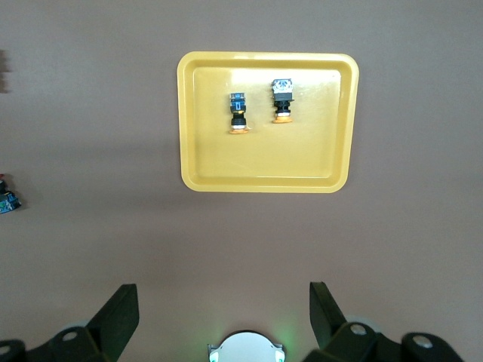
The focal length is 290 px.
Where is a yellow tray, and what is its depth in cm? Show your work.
Position in the image: (203, 151)
Opposite edges: (179, 121), (353, 123)
Size in the image = √((353 - 179)² + (123 - 121)²) = 174 px
True size ≈ 33.4 cm
Distance from the camera = focal length × true size / size in the image = 290 × 33.4 / 174 = 55.7 cm
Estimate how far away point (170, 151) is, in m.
0.595
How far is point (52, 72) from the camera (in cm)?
55.4
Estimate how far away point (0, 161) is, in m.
0.602
